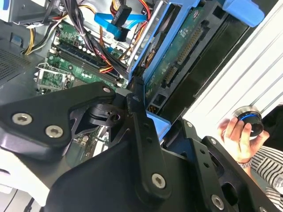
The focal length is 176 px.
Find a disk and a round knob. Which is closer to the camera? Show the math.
Disk: pixel (177, 57), depth ≈ 11.2 cm
Round knob: pixel (248, 119), depth ≈ 42.3 cm
Depths: 11.2 < 42.3
Closer: disk
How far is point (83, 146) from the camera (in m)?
0.450
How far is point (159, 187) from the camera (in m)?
0.060
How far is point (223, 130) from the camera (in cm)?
46.0
